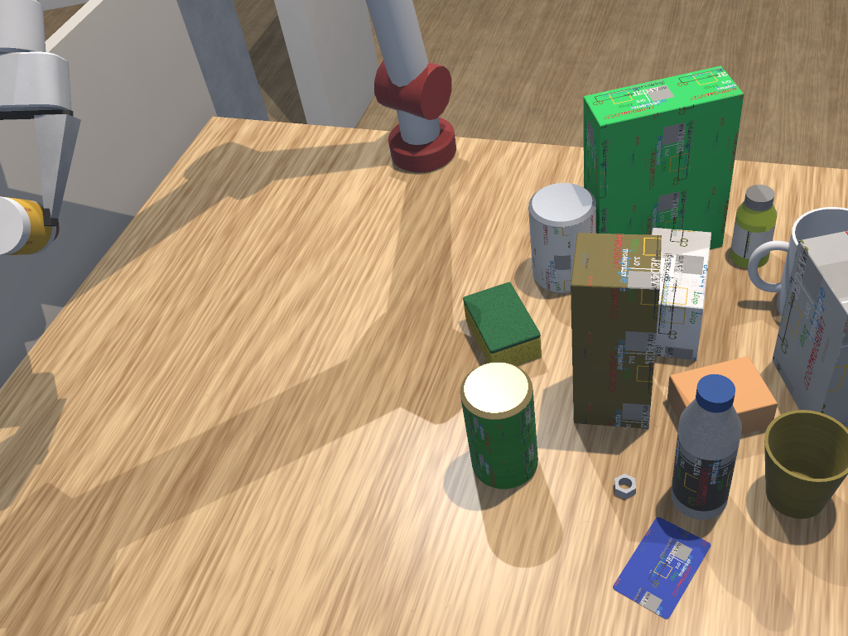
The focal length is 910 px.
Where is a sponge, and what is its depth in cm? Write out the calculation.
Position in the image: (503, 325)
Endpoints: (485, 290), (521, 363)
Size in pixels = √((521 − 485)² + (363 − 290)²) = 81 px
Physical size ≈ 9.5 cm
Distance = focal length × physical size / size in pixels = 910 × 9.5 / 81 = 106.7 cm
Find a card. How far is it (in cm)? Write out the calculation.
Position in the image: (662, 567)
Endpoints: (635, 550), (689, 582)
Size in pixels = √((689 − 635)² + (582 − 550)²) = 63 px
Physical size ≈ 5.3 cm
Distance = focal length × physical size / size in pixels = 910 × 5.3 / 63 = 76.6 cm
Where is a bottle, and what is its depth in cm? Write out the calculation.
Position in the image: (24, 228)
Endpoints: (29, 200), (29, 253)
Size in pixels = 253 − 200 = 53 px
Physical size ≈ 4.5 cm
Distance = focal length × physical size / size in pixels = 910 × 4.5 / 53 = 77.3 cm
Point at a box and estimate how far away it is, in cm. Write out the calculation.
Position in the image: (663, 153)
Endpoints: (584, 139), (734, 159)
Size in pixels = √((734 − 584)² + (159 − 139)²) = 151 px
Physical size ≈ 16.5 cm
Distance = focal length × physical size / size in pixels = 910 × 16.5 / 151 = 99.4 cm
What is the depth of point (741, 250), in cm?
103.4
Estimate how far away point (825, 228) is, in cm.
96.6
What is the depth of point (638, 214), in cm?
101.4
